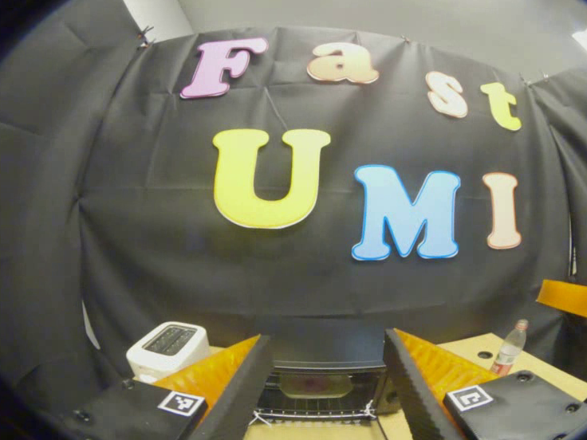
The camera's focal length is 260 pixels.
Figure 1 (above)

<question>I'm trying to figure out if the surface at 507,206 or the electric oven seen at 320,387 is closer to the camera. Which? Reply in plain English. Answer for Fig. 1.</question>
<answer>Closer: the electric oven seen at 320,387</answer>
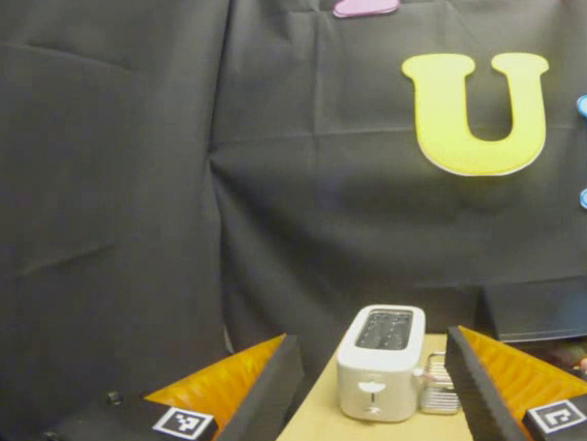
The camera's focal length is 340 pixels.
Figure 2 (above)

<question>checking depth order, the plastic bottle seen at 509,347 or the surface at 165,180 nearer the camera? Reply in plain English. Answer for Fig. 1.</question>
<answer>The plastic bottle seen at 509,347, I think.</answer>
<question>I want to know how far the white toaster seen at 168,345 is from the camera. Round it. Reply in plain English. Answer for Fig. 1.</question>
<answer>18 inches.</answer>
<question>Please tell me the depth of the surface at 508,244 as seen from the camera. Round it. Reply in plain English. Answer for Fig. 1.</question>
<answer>The depth is 28 inches.</answer>
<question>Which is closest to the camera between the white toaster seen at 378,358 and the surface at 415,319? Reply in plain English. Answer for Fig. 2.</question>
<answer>Looks like the white toaster seen at 378,358.</answer>
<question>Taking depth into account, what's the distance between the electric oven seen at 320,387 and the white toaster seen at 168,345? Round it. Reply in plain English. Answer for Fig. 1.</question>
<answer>Roughly 14 inches in a straight line.</answer>
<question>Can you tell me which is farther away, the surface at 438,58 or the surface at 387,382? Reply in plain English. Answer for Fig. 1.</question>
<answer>That would be the surface at 438,58.</answer>
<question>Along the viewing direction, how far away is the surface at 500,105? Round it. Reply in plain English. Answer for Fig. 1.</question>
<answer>Somewhere near 29 inches.</answer>
